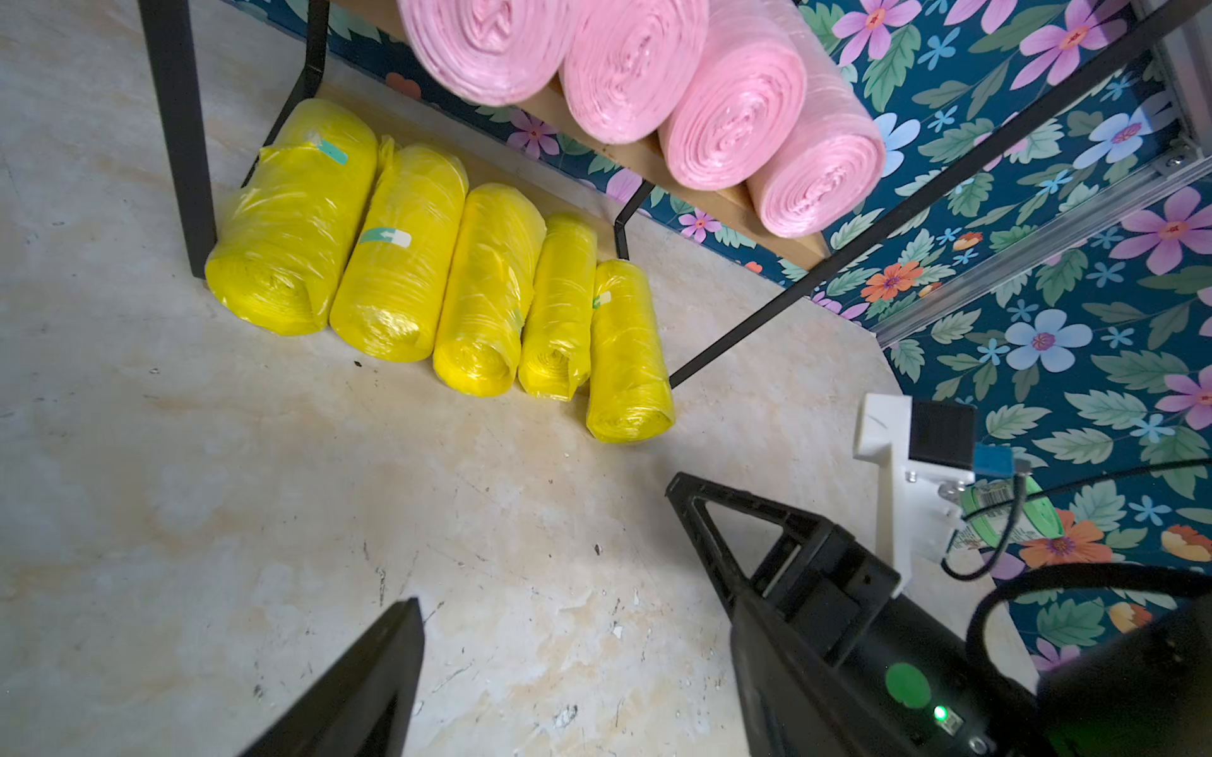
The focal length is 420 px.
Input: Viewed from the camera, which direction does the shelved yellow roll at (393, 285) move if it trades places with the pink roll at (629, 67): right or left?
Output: Right
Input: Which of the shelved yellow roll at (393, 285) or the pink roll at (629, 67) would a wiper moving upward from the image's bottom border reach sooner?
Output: The shelved yellow roll
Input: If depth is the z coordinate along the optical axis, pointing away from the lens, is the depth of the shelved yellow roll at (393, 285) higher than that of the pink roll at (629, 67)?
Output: Yes
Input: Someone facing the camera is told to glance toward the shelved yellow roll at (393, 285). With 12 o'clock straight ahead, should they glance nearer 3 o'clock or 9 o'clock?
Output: 3 o'clock
